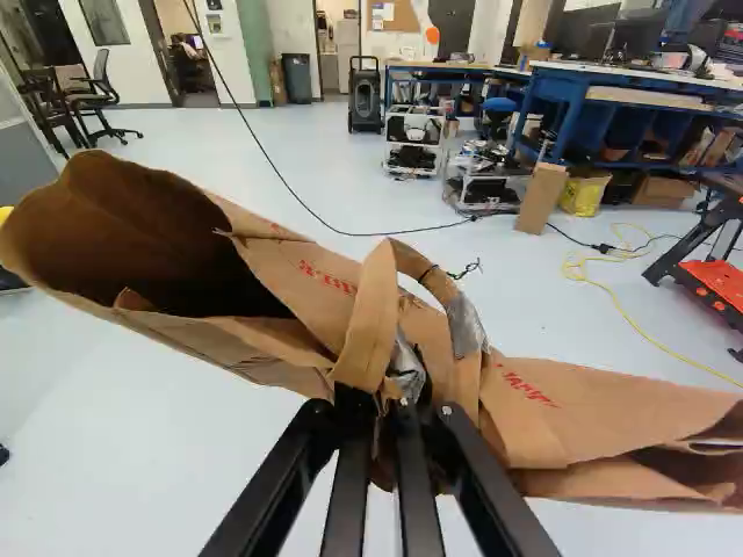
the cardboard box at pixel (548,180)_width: 22 cm.
